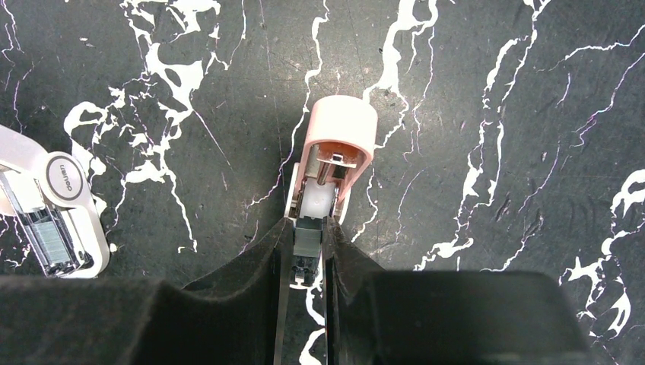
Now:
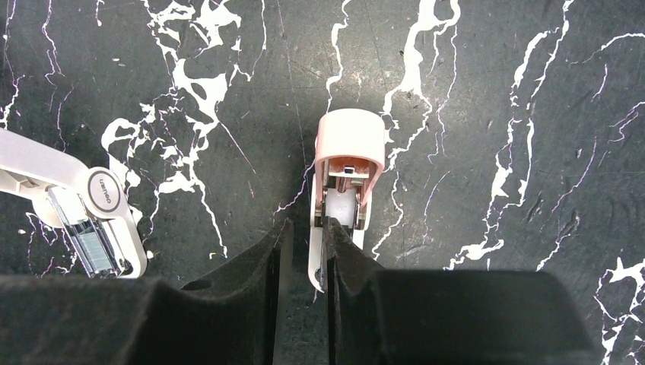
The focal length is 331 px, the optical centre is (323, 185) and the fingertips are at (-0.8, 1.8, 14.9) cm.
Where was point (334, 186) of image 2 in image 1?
[315, 177]
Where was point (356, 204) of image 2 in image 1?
[333, 198]
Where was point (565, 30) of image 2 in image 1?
[534, 38]
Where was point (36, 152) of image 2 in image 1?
out of view
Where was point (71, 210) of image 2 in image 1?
[25, 196]
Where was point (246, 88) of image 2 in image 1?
[223, 77]
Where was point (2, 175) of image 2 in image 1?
out of view
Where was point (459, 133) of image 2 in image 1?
[433, 132]
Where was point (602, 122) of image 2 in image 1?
[564, 128]
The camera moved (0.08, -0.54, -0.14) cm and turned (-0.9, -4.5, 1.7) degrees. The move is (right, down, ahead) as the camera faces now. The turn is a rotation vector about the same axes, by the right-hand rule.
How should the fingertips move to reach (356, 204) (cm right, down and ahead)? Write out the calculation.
Same point in image 1: (333, 198)
Lens distortion: small
Corrected for the turn = (333, 198) rotated by (0.9, 4.5, -1.7) degrees = (359, 192)
Disparity in y = 192 - 204 = -12 px
Pixels from centre = 192 - 185 = 7 px
Depth = (focal length * move down - pixels from centre * move ahead) / disparity = (331 * (-0.54) - 7 * (-0.14)) / (-12) = (-178.74 - (-0.98)) / (-12) = -177.76 / (-12) = 14.8 cm
Right of the camera = (x - centre x) * depth / focal length = (356 - 323) * 14.8 / 331 = 1.5 cm
Down from the camera = (y - centre y) * depth / focal length = (204 - 185) * 14.8 / 331 = 0.8 cm
Offset = (right, down, depth) - fingertips = (1.5, 0.8, 14.8) - (-0.8, 1.8, 14.9) = (2.3, -1.0, -0.1) cm
Would the fingertips close on that exact spot? maybe
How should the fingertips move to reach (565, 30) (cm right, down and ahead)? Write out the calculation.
Same point in image 1: (534, 38)
Lens distortion: small
Corrected for the turn = (534, 38) rotated by (0.9, 4.5, -1.7) degrees = (569, 16)
Disparity in y = 16 - 30 = -14 px
Pixels from centre = 16 - 185 = -169 px
Depth = (focal length * move down - pixels from centre * move ahead) / disparity = (331 * (-0.54) - (-169) * (-0.14)) / (-14) = (-178.74 - 23.66) / (-14) = -202.4 / (-14) = 14.5 cm
Right of the camera ~ 10.8 cm
Down from the camera ~ -6.9 cm
Offset = (right, down, depth) - fingertips = (10.8, -6.9, 14.5) - (-0.8, 1.8, 14.9) = (11.6, -8.7, -0.4) cm
Would the fingertips close on that exact spot? no
